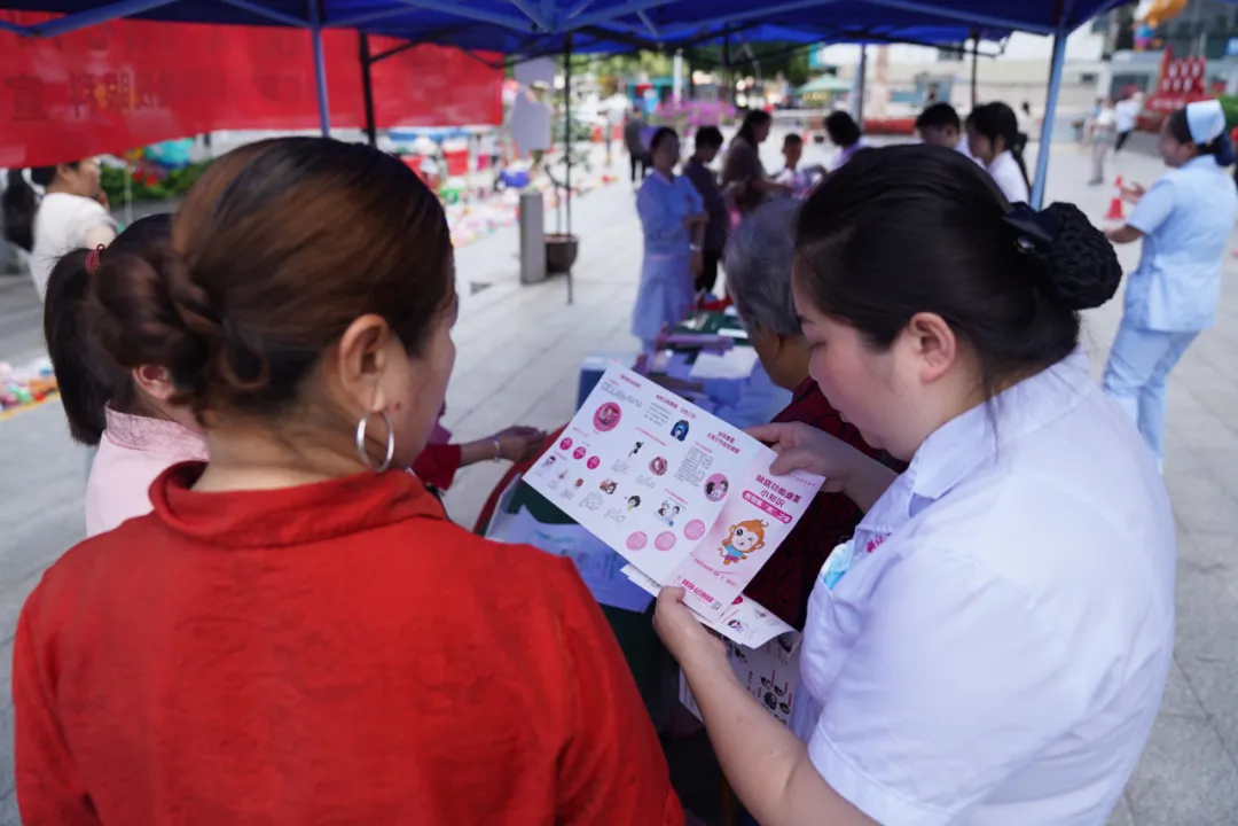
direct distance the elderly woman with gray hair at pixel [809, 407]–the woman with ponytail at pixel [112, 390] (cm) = 105.8
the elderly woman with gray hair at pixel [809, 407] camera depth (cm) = 169.0
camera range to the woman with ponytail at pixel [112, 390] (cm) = 164.0
